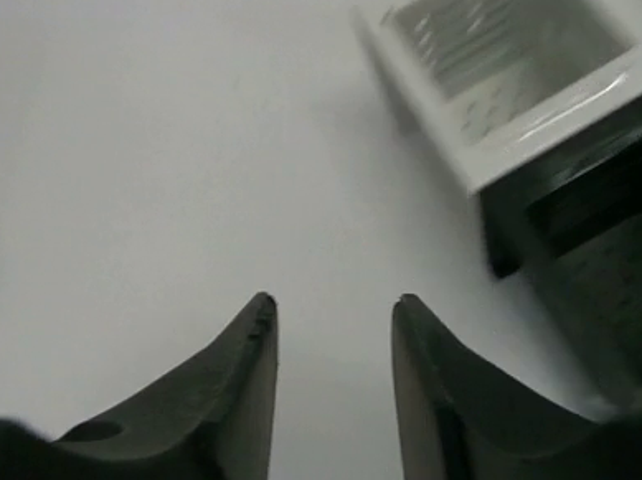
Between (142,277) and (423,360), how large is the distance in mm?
352

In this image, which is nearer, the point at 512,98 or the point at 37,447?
the point at 37,447

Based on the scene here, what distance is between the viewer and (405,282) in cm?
37.9

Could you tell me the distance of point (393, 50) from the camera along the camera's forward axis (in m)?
0.277

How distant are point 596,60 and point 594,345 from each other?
13.9 cm

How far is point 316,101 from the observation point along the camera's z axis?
43.0 cm

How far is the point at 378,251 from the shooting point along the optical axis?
38.9cm

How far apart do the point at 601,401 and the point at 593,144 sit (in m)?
0.155

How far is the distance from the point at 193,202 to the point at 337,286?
0.116 m

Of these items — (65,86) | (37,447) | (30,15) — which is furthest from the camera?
(30,15)

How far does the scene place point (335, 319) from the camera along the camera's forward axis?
1.260 feet

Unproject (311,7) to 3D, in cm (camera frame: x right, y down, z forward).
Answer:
(-0.7, -16.5, 45.3)

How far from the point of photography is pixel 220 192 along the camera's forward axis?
1.411 ft

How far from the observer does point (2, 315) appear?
449 millimetres

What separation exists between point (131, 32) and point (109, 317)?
0.720 ft

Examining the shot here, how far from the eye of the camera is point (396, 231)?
15.32 inches

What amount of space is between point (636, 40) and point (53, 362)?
1.250 feet

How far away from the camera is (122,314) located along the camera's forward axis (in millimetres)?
424

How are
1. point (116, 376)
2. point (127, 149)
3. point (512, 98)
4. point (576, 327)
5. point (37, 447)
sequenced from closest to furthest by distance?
point (37, 447)
point (576, 327)
point (512, 98)
point (116, 376)
point (127, 149)

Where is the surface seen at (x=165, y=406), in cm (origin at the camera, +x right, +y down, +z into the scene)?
(-2.0, 2.1, 8.5)

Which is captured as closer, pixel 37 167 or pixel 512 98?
pixel 512 98

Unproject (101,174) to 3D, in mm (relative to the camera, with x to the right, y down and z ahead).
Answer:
(-155, -47, 461)

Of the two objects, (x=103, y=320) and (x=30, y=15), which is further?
(x=30, y=15)
